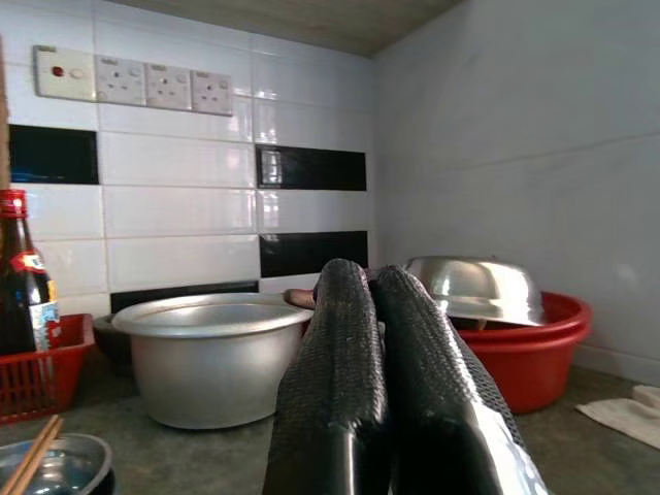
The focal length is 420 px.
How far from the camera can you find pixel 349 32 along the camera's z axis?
0.874m

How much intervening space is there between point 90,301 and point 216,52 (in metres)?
0.516

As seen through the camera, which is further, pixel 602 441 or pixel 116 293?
pixel 116 293

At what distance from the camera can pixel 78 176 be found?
697 millimetres

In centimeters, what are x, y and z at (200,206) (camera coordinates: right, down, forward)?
(-24.6, -6.7, 80.2)

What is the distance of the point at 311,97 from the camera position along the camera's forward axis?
920mm

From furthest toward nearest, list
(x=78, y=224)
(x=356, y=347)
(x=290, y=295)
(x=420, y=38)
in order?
(x=420, y=38) → (x=78, y=224) → (x=290, y=295) → (x=356, y=347)

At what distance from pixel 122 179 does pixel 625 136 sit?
774 mm

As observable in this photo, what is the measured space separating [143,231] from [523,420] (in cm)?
65.5

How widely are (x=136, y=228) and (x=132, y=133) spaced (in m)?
0.167

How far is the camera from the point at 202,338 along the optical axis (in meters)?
0.423

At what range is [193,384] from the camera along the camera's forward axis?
43.7 cm

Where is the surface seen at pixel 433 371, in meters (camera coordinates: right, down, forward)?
(0.016, 0.019, 0.062)

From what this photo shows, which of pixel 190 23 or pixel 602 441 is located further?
pixel 190 23

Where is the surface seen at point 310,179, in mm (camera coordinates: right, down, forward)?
(-40, -136, 919)

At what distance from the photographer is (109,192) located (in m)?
0.721

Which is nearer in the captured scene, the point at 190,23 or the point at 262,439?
the point at 262,439

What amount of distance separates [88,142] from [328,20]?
0.501 m

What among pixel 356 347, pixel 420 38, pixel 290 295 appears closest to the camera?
pixel 356 347

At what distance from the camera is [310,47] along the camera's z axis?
0.918 meters

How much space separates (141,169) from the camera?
2.451ft

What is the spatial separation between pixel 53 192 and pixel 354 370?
0.772 metres

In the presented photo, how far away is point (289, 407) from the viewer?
0.061m
